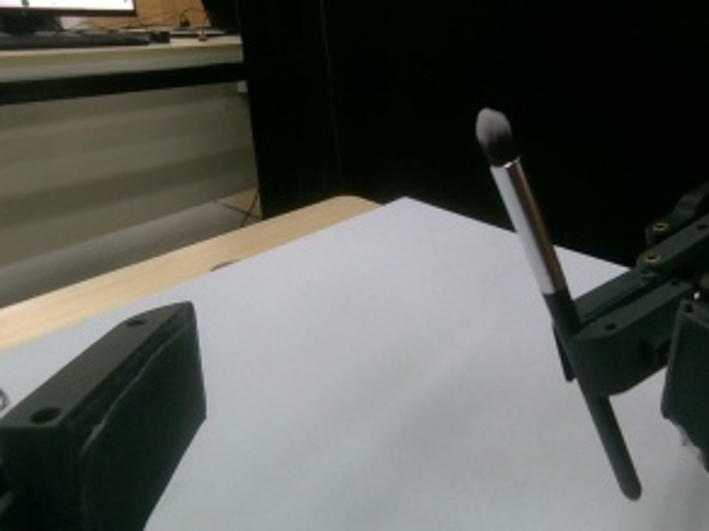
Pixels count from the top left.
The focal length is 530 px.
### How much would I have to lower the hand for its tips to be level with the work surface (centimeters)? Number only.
17

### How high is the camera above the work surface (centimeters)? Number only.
23

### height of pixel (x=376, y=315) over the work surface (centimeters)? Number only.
0

